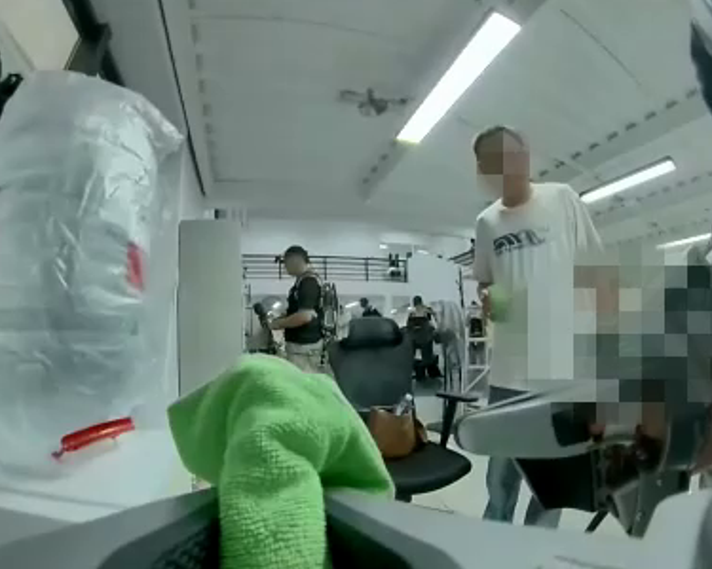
(1) How far do you reckon the spot at pixel (206, 399) is from the cloth at (281, 524)? (Unit: millimeters) Answer in a sentence.
Solution: The distance is about 56 millimetres.
